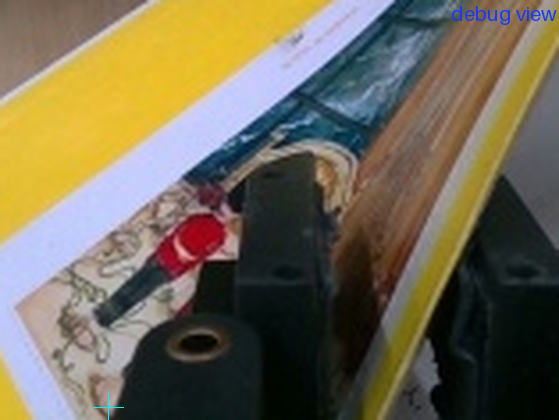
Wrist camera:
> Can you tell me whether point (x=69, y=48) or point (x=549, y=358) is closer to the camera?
Point (x=549, y=358)
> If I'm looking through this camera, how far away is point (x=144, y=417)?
About 6.0 cm
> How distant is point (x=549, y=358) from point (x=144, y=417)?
About 3.9 cm
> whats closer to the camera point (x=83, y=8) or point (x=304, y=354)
Point (x=304, y=354)
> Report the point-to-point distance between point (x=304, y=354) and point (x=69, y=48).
About 23.9 cm
